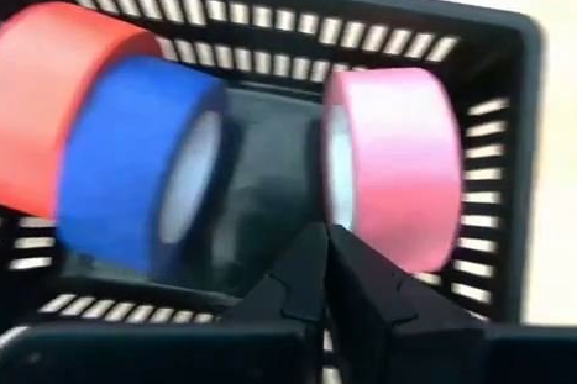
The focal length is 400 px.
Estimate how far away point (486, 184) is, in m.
0.117
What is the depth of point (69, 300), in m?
0.141
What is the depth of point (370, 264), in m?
0.080
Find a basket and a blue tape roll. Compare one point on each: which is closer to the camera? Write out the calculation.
Basket: pixel (266, 29), depth: about 12.2 cm
Blue tape roll: pixel (140, 157), depth: about 9.6 cm
Depths: 9.6 < 12.2
Answer: blue tape roll
